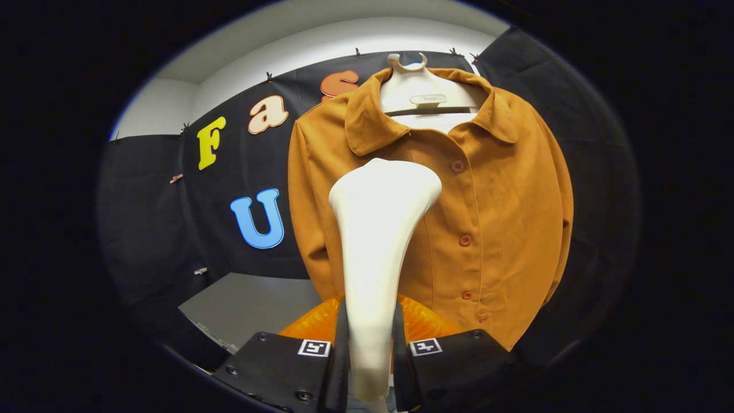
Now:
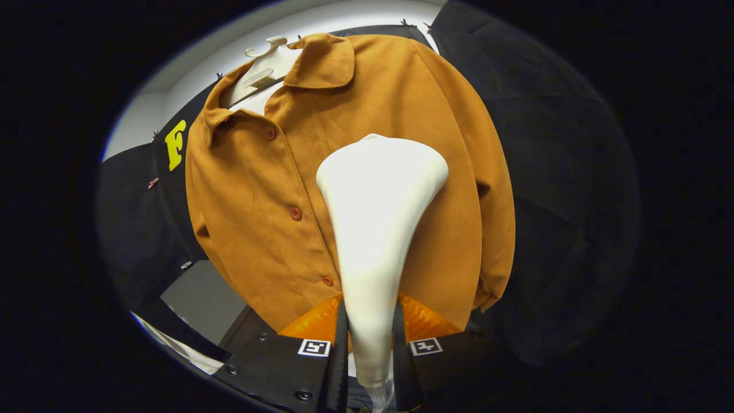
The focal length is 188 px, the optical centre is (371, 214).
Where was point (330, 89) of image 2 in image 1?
[504, 142]
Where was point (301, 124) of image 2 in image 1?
[481, 165]
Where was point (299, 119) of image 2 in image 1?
[482, 160]
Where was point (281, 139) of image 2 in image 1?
[468, 174]
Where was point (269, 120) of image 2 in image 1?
[462, 152]
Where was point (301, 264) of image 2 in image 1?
[450, 284]
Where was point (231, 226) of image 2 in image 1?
hidden
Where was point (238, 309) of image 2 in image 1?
hidden
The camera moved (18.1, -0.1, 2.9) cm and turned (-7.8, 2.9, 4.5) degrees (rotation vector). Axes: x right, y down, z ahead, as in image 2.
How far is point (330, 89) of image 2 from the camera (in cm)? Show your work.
Same point in image 1: (504, 142)
Lens distortion: too large to triangulate
Estimated depth ~ 13.6 cm
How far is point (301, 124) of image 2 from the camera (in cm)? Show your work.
Same point in image 1: (481, 165)
Lens distortion: too large to triangulate
Estimated depth ~ 15.1 cm
